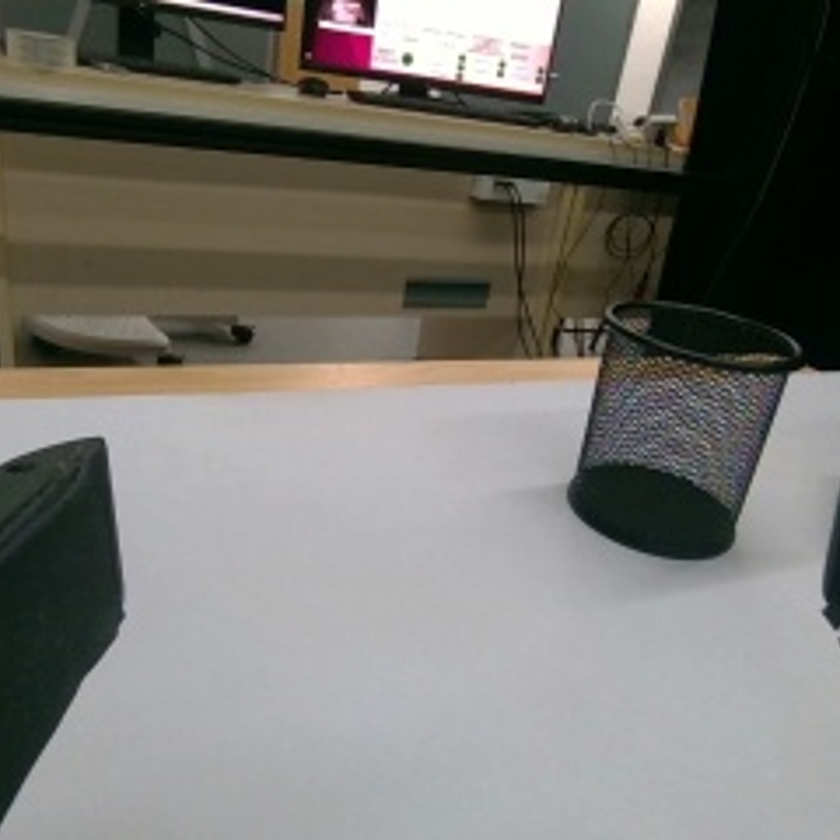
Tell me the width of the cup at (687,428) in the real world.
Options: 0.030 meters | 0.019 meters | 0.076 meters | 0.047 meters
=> 0.076 meters
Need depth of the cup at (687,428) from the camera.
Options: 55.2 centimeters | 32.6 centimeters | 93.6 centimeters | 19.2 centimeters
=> 32.6 centimeters
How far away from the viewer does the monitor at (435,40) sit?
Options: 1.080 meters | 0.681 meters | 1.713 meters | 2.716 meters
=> 1.713 meters
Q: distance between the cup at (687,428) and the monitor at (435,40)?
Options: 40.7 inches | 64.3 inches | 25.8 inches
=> 64.3 inches
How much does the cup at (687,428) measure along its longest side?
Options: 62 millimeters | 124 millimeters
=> 124 millimeters
